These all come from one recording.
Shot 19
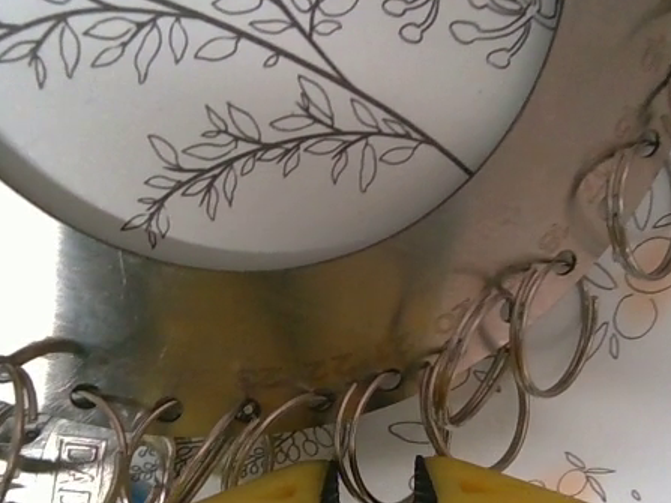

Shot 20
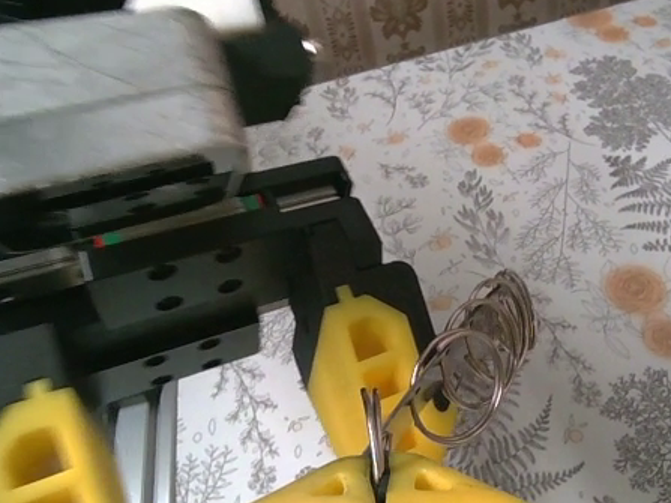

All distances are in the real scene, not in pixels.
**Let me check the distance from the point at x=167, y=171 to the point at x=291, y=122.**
About 0.526 meters.

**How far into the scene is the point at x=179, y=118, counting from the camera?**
About 0.082 meters.

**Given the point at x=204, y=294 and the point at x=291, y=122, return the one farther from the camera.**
The point at x=291, y=122.

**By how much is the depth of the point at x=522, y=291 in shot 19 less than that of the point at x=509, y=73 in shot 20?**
0.482 meters.

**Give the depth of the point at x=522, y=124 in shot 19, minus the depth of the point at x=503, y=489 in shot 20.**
-0.229 meters.

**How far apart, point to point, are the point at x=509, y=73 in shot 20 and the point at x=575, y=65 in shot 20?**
About 0.064 meters.

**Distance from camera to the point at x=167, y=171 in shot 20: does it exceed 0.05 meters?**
Yes.

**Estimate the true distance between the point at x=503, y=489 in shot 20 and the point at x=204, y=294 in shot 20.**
About 0.241 meters.

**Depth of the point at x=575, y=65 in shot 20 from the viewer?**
About 0.564 meters.

